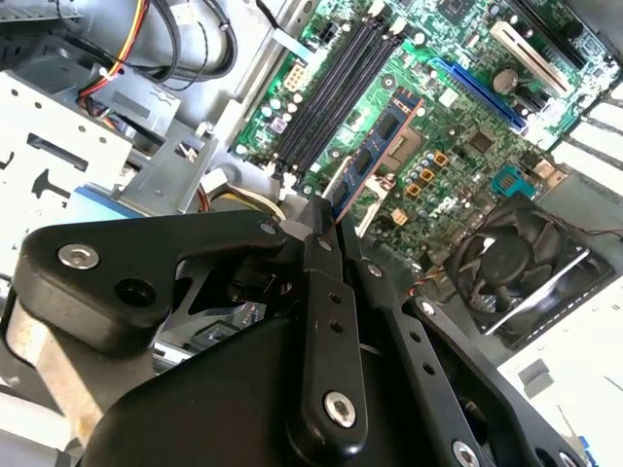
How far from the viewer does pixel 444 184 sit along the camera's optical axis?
1.203 ft

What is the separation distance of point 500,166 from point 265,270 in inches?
13.05

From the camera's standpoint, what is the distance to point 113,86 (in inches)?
10.68

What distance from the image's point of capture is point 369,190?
0.37m

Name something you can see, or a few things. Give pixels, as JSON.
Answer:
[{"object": "ram", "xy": [379, 157]}]

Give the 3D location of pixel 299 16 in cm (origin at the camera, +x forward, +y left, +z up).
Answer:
(30.1, 0.9, 17.1)

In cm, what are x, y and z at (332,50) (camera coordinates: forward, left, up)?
(30.5, -1.7, 14.5)

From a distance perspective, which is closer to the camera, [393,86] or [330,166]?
[393,86]

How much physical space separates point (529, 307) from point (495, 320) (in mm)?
24

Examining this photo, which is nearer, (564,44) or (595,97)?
(564,44)

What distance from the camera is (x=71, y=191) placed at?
0.20 metres

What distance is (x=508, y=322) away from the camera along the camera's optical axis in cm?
28.3

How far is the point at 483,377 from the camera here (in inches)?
3.69

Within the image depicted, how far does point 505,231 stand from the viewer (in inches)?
12.36

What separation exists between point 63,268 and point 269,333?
0.130ft

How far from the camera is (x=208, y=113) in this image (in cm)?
34.0

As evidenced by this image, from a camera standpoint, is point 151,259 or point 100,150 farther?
point 100,150

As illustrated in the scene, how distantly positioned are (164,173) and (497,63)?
0.28 meters
